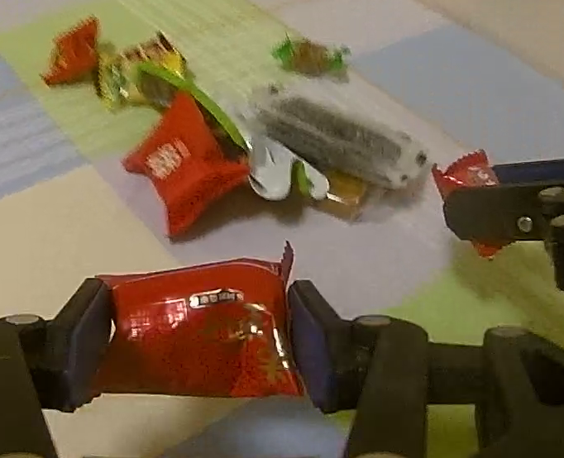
Need depth of the spot at pixel (112, 6) from the camera.
[A] 279 mm
[B] 400 mm
-> B
Camera distance of the spot at pixel (138, 11)?
[A] 776 mm
[B] 2935 mm
[C] 1509 mm
[D] 399 mm
-> D
The spot at pixel (245, 266) is how far from the camera?
[A] 155 mm
[B] 309 mm
-> A
Along the camera's viewing axis, how much farther is the spot at pixel (449, 264) than the spot at pixel (450, 355)?
[A] 45 mm
[B] 90 mm
[C] 178 mm
-> C
Find the depth of the spot at pixel (84, 138).
[A] 169 mm
[B] 307 mm
-> B
